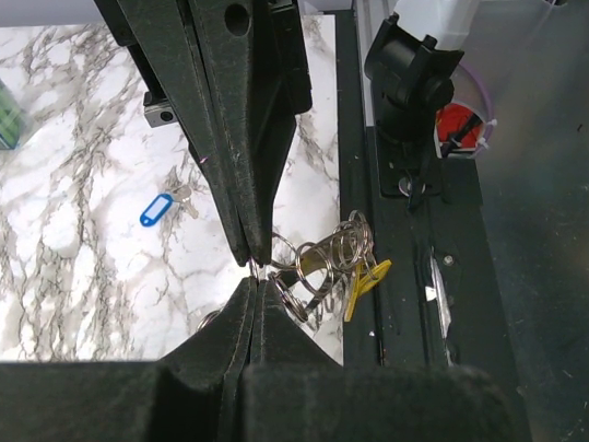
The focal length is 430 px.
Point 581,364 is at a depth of 40.5 centimeters.
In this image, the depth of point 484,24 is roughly 65.3 centimeters.
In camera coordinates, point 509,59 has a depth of 61.4 centimeters.
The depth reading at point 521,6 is 67.0 centimeters.
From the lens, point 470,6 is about 39.2 centimeters away.
